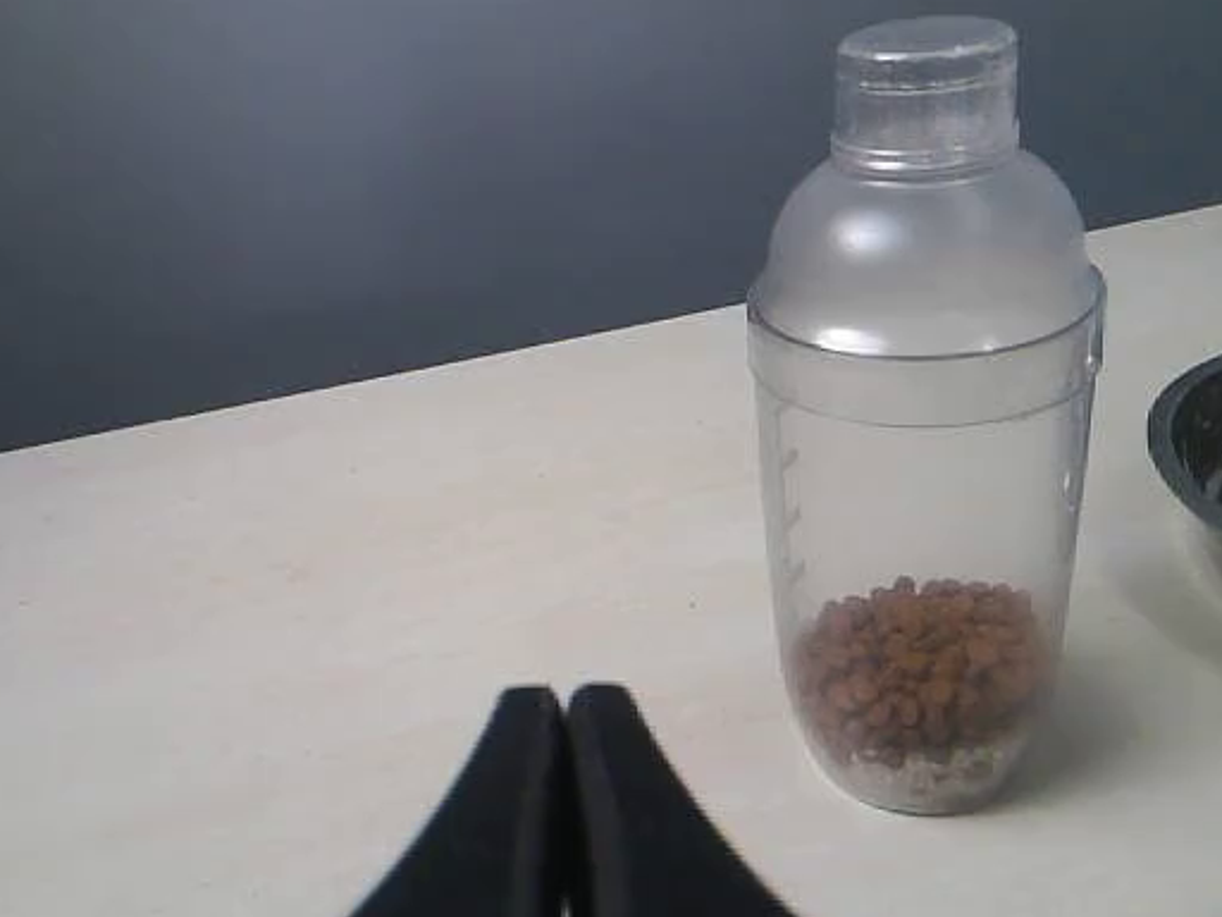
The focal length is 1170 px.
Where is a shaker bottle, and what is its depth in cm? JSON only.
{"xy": [929, 421], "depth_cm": 27.8}
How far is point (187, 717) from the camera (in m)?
0.43
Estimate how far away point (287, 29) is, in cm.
80.1
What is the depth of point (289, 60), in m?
0.81
